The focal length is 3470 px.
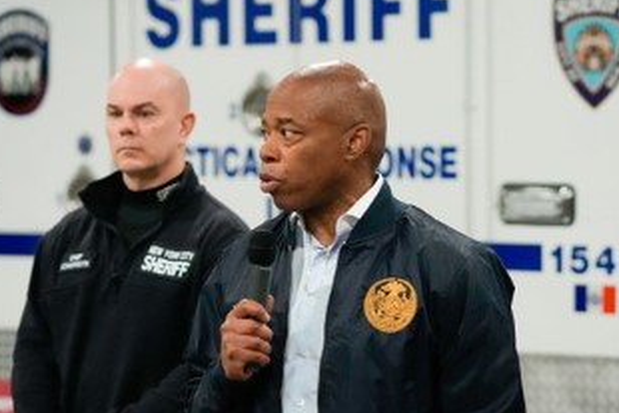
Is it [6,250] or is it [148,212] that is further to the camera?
[6,250]

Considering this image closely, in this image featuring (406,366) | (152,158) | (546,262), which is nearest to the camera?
(406,366)

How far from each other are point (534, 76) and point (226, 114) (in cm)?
131

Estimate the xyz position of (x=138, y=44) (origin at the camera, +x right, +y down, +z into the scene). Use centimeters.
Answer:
(-58, -55, 1181)

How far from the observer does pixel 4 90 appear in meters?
12.3

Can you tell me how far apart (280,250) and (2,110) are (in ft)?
18.3

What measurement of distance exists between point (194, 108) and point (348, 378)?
199 inches

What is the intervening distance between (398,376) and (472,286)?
0.79ft

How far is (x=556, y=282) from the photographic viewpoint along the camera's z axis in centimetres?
1049

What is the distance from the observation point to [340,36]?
11.1 meters

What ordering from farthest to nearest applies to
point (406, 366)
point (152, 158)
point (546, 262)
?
point (546, 262) > point (152, 158) > point (406, 366)

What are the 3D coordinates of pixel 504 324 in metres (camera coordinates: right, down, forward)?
(0.38, 0.23, 6.74)

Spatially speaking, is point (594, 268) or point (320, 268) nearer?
point (320, 268)

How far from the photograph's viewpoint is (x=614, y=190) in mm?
10363

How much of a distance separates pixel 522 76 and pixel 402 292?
409 cm

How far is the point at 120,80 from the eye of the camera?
29.7 feet

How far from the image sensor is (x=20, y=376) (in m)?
9.03

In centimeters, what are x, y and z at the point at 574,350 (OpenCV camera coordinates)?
(80, 44, 1050)

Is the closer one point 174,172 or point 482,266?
point 482,266

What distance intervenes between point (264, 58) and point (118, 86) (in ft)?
7.77

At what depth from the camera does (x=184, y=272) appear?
8.64 m

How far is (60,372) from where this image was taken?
8956 mm

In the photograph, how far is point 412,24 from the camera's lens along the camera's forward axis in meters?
10.9
